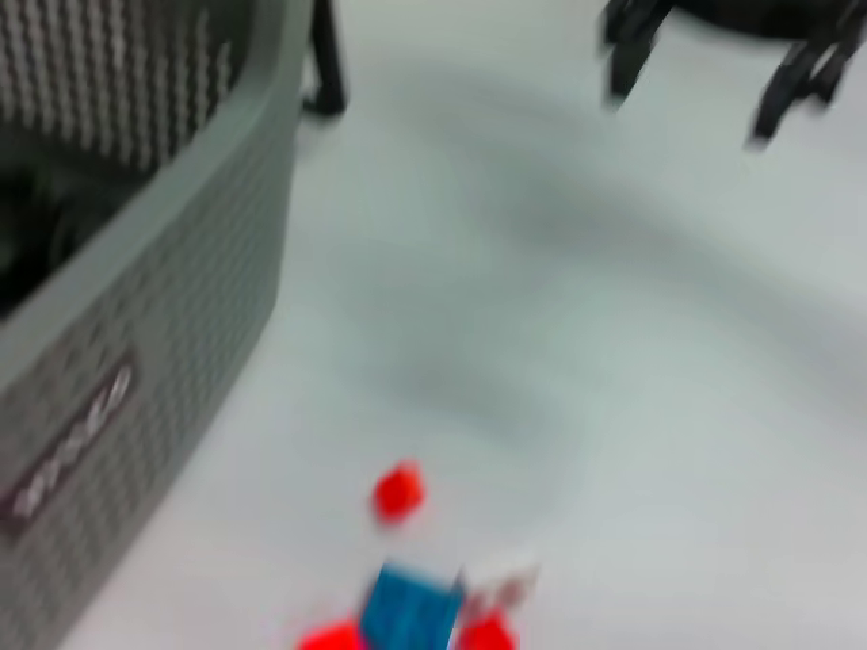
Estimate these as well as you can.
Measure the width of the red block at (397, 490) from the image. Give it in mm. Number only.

25

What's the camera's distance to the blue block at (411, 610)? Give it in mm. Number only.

297

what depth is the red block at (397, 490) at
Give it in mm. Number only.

325

